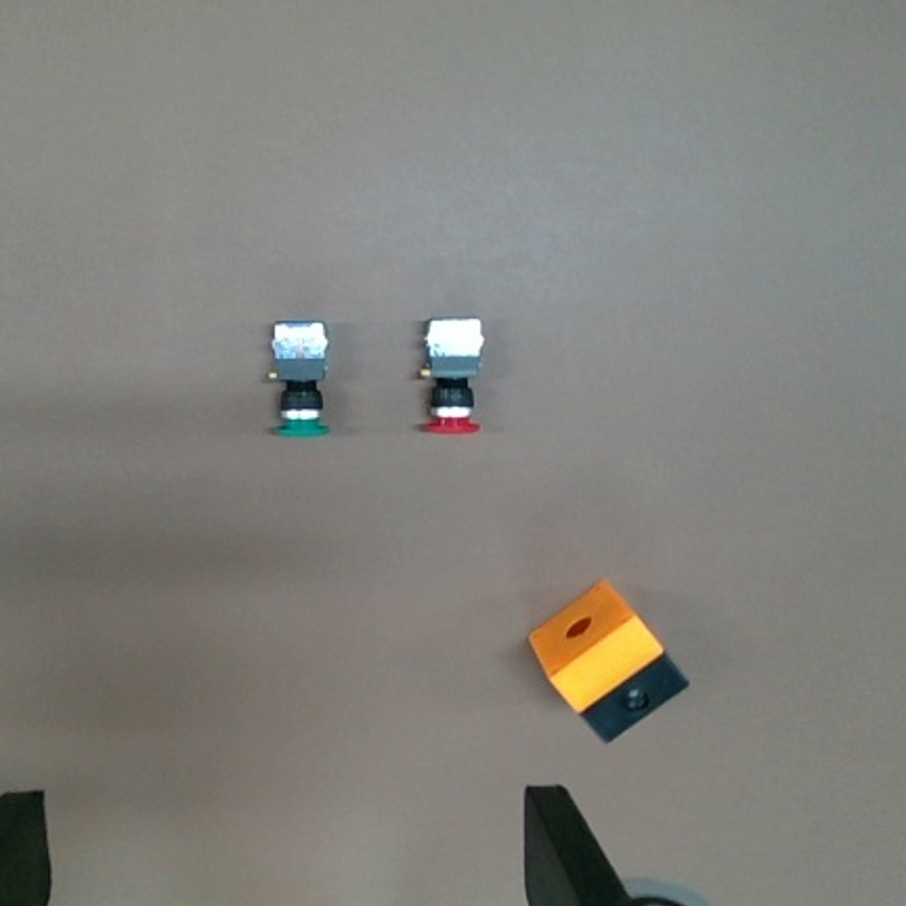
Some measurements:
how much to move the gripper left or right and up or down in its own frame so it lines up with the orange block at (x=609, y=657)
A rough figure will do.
Move 19 cm right and 8 cm down.

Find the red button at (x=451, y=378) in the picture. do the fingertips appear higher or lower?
The fingertips are lower in the picture.

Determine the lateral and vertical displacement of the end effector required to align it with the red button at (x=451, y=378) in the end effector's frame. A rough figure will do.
Translate 9 cm right and 10 cm up.

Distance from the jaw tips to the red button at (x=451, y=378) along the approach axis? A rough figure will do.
Around 41 cm forward.

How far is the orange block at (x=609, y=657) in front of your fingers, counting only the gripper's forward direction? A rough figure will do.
Still 37 cm.

